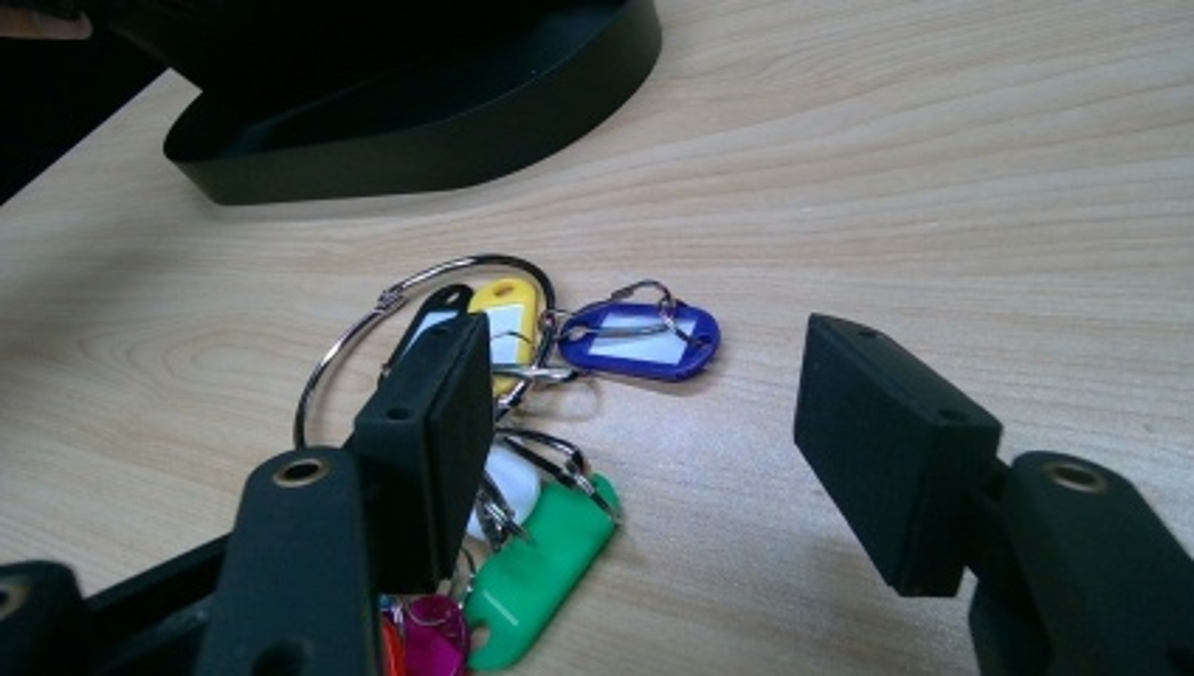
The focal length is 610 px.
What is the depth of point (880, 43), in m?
0.215
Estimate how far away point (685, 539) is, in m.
0.129
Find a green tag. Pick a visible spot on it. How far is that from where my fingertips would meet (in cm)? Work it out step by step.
Where the fingertips would meet: at (644, 373), depth ≈ 11.2 cm
Green tag: at (528, 576), depth ≈ 13.0 cm
Ahead = object depth - fingertip depth = 13.0 - 11.2 = 1.8 cm
Right of the fingertips ≈ -2.3 cm
Down from the fingertips ≈ 4.4 cm
Total distance = sqrt(ahead^2 + right^2 + down^2) = sqrt(1.8^2 + (-2.3)^2 + 4.4^2) = 5.3 cm
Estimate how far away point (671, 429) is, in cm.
14.7
